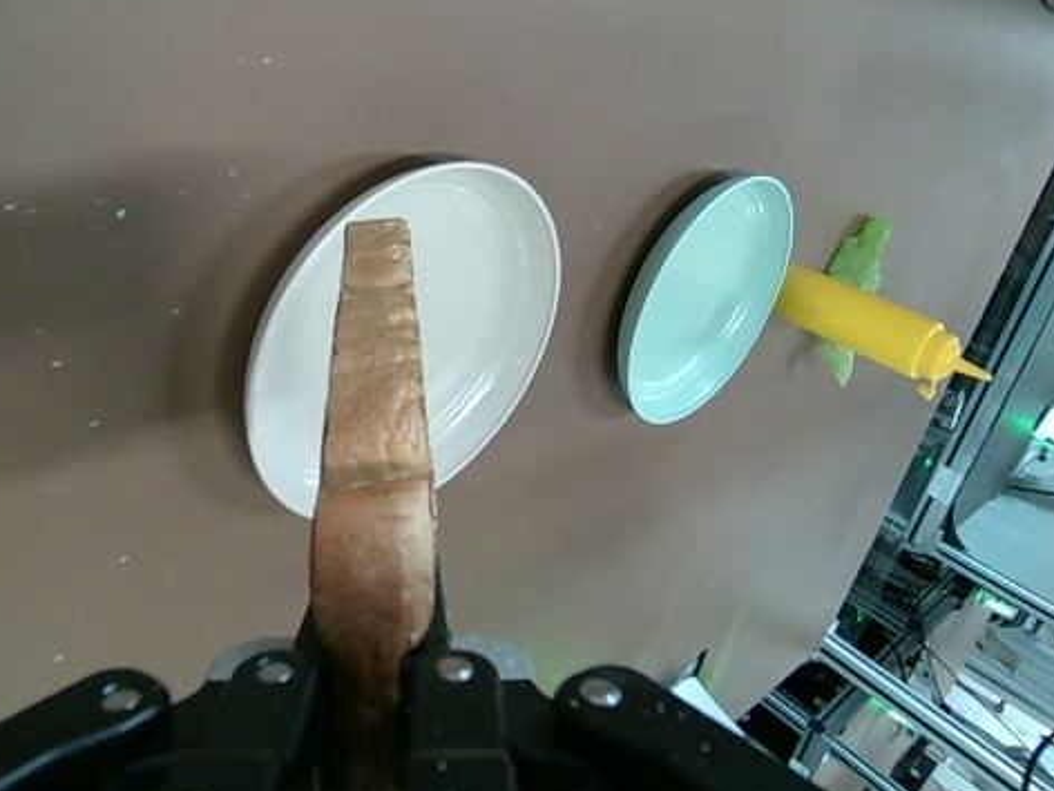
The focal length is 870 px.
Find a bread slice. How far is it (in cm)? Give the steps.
Pixel: (371, 544)
Endpoints: (318, 510), (434, 510)
Size in pixels = 434 - 318 = 116 px
Actual size ≈ 1.7 cm
Distance = focal length × actual size / size in pixels = 870 × 1.7 / 116 = 12.8 cm
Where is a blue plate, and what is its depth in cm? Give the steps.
Pixel: (708, 282)
Endpoints: (643, 416), (762, 178)
Size in pixels = √((762 - 643)² + (416 - 178)²) = 266 px
Actual size ≈ 19.2 cm
Distance = focal length × actual size / size in pixels = 870 × 19.2 / 266 = 62.8 cm
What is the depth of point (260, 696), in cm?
11.1
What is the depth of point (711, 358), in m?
0.692
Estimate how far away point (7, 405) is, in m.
0.323
